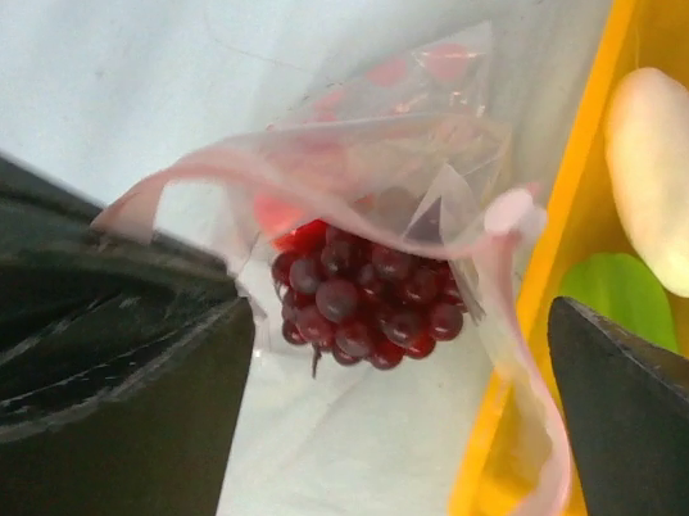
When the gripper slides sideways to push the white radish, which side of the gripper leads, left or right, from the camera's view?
Right
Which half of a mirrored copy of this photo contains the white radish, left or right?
Left
